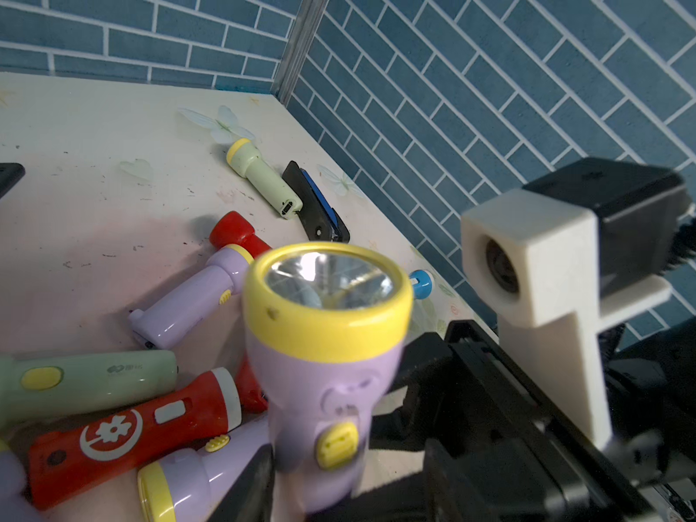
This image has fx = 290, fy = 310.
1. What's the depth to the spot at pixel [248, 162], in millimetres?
Depth: 431 millimetres.
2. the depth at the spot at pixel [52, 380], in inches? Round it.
Close to 7 inches.
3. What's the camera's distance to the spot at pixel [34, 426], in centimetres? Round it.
Around 18 centimetres.
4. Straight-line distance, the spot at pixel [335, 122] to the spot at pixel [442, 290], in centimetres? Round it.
The distance is about 43 centimetres.
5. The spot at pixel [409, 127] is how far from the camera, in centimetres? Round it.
61 centimetres from the camera.
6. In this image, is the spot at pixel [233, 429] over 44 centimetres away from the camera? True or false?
false
